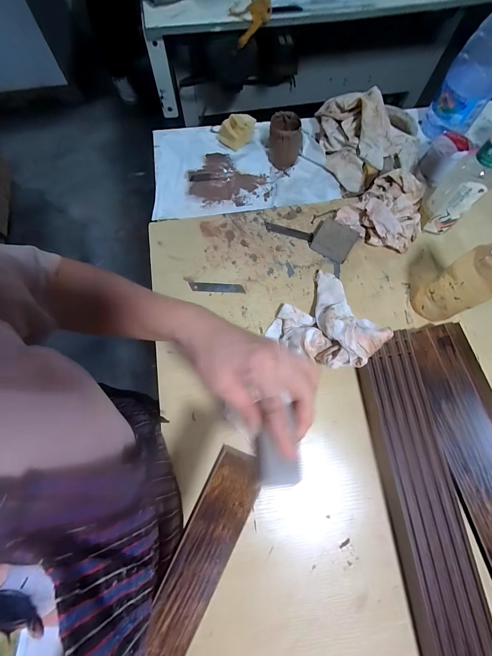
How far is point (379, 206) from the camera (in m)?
0.525
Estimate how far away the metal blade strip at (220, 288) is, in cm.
52.0
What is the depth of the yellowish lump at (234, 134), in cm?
63.5
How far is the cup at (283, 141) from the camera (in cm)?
60.3
